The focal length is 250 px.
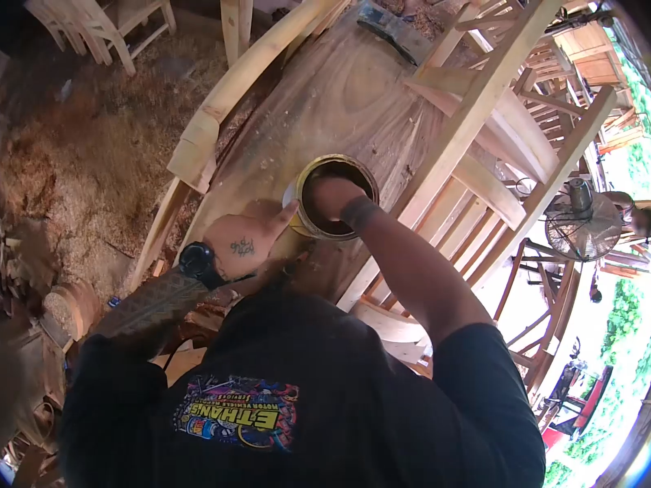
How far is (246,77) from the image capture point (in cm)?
31.4

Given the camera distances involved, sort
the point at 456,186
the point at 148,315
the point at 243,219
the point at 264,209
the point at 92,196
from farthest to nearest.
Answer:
the point at 92,196, the point at 264,209, the point at 456,186, the point at 243,219, the point at 148,315

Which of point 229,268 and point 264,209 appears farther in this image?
point 264,209

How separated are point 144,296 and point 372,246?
1.140 ft

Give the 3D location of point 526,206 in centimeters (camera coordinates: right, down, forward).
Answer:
(52.5, -10.2, 49.3)

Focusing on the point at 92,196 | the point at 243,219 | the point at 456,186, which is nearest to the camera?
the point at 243,219

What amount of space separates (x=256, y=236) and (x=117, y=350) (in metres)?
0.267

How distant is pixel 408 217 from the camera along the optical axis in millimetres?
483

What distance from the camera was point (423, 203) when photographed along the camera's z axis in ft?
1.546

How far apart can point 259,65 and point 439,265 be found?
409mm

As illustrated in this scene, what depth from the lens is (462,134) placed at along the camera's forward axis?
1.295ft

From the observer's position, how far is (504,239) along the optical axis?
531mm

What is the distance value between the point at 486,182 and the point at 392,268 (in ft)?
0.943

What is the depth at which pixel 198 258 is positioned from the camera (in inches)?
11.52

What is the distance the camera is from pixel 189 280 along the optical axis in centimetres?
28.9

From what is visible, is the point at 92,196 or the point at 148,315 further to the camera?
the point at 92,196

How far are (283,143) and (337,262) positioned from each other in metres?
0.332

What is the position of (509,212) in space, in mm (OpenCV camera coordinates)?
(428, -76, 467)

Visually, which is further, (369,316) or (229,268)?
(369,316)

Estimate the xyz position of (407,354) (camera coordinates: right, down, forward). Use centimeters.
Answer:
(27.0, 35.8, 73.6)

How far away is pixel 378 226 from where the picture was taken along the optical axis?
38.4cm

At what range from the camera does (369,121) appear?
653 mm

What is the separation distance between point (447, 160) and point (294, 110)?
0.405 metres
